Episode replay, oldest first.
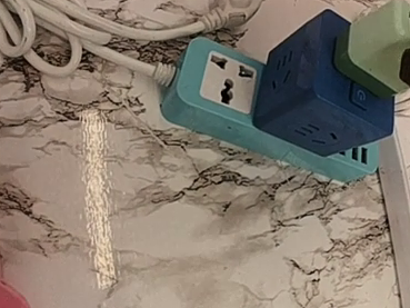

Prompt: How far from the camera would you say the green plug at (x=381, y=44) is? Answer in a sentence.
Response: From the viewpoint of this photo, the green plug at (x=381, y=44) is 15.1 cm away.

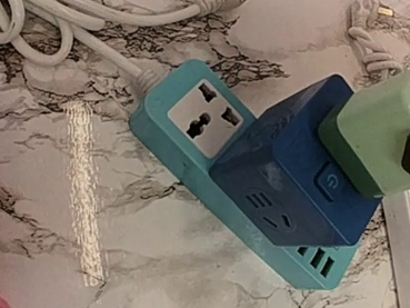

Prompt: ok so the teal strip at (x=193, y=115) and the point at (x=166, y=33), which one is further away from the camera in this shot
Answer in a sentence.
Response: Out of the teal strip at (x=193, y=115) and the point at (x=166, y=33), the one further from the camera is the point at (x=166, y=33).

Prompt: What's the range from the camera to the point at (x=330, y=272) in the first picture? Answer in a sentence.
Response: From the lens, the point at (x=330, y=272) in the first picture is about 25.2 cm away.

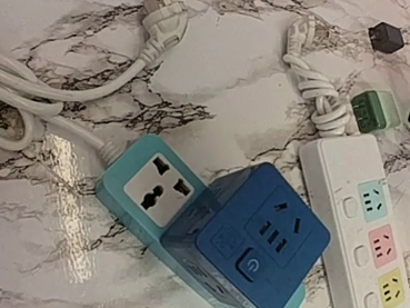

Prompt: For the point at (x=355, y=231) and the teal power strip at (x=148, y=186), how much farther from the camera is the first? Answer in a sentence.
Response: Relative to the teal power strip at (x=148, y=186), the point at (x=355, y=231) is further back by 6.1 cm.

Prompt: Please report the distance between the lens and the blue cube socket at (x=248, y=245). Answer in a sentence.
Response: From where the picture was taken, the blue cube socket at (x=248, y=245) is about 17.4 cm away.

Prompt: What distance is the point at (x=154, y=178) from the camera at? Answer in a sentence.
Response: The distance between the lens and the point at (x=154, y=178) is 22.6 cm.

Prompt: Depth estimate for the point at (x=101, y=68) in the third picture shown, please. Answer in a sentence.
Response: The point at (x=101, y=68) in the third picture shown is at a depth of 26.1 cm.

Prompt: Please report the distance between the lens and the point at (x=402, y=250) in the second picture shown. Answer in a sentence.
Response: Seen from the camera, the point at (x=402, y=250) in the second picture shown lies at a depth of 26.2 cm.

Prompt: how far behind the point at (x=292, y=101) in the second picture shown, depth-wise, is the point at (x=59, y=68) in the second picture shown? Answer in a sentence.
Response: The point at (x=59, y=68) in the second picture shown is farther from the camera than the point at (x=292, y=101) in the second picture shown by 3.4 cm.

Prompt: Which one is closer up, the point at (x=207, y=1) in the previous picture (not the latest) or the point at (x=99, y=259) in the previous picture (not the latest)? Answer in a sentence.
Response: Out of the point at (x=207, y=1) in the previous picture (not the latest) and the point at (x=99, y=259) in the previous picture (not the latest), closest to the camera is the point at (x=99, y=259) in the previous picture (not the latest).

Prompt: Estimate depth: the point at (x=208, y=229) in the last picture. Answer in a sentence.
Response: The distance from the camera to the point at (x=208, y=229) in the last picture is 16.8 cm.

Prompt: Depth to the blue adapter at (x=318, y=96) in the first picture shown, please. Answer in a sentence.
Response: The blue adapter at (x=318, y=96) in the first picture shown sits 17.2 cm from the camera.

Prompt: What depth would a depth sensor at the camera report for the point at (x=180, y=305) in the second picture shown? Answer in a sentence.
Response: The point at (x=180, y=305) in the second picture shown has a depth from the camera of 20.0 cm.

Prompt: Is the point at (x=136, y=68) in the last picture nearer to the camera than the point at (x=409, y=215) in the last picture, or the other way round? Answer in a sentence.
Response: Of the point at (x=409, y=215) in the last picture and the point at (x=136, y=68) in the last picture, the camera is closer to the point at (x=136, y=68) in the last picture.

